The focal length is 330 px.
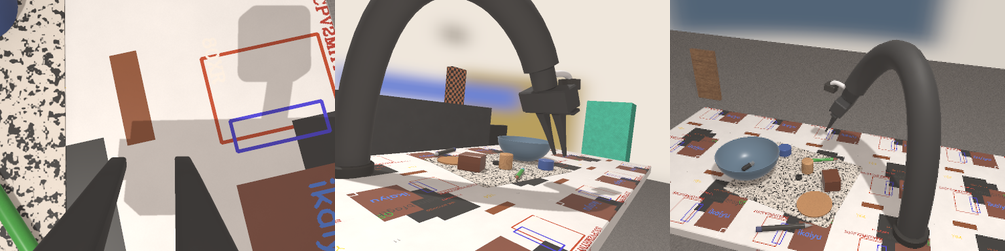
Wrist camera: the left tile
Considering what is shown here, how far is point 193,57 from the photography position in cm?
22.2

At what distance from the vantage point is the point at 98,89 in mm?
219

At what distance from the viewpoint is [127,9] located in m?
0.226

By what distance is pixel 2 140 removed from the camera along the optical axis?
21.4 cm

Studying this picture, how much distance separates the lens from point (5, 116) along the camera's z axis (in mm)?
216

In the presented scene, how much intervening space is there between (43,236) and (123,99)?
0.322 ft

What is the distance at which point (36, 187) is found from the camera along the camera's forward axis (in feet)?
0.691

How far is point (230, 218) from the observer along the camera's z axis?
20.9cm

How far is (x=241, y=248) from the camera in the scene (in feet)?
0.679

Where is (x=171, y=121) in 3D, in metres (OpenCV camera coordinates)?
(0.002, -0.003, 0.217)

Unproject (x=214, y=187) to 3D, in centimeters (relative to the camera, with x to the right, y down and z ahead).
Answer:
(3.0, 3.9, 21.1)

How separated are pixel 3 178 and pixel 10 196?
0.013 m

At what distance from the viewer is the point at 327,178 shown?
212mm

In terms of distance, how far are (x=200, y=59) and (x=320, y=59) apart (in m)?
0.080

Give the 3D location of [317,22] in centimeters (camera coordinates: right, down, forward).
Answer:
(10.2, -7.0, 22.4)
